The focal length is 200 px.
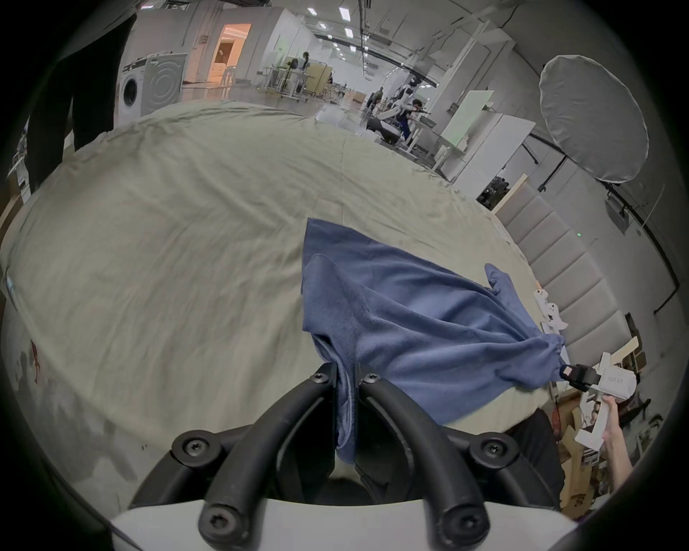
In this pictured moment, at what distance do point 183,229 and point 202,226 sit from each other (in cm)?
2.6

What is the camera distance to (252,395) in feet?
0.449

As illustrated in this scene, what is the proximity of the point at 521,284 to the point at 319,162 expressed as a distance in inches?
32.12

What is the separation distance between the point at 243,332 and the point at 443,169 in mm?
4635

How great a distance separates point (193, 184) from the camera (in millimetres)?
243

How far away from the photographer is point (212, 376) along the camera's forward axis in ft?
0.429

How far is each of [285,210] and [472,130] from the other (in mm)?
4464

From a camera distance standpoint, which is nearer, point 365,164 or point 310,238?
point 310,238

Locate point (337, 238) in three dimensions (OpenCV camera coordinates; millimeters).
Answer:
(-10, -53, 277)

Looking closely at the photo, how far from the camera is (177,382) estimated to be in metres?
0.114

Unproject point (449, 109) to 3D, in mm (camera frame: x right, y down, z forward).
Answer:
(2756, -4402, 3727)

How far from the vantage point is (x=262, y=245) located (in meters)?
0.232

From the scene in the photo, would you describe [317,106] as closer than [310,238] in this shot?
No

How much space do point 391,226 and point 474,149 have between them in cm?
380.6

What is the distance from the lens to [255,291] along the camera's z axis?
0.636 ft

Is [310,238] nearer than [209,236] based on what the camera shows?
No

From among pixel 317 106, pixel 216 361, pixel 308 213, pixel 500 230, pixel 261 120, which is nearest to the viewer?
pixel 216 361

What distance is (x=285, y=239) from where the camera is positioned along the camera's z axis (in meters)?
0.252

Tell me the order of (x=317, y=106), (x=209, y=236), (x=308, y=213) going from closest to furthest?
1. (x=209, y=236)
2. (x=308, y=213)
3. (x=317, y=106)

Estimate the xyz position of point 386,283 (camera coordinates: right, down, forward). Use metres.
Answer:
(0.055, 0.010, 0.264)

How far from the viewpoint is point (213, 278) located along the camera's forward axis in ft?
0.593

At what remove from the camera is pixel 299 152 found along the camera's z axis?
1.444 ft

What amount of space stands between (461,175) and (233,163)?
375.2 cm
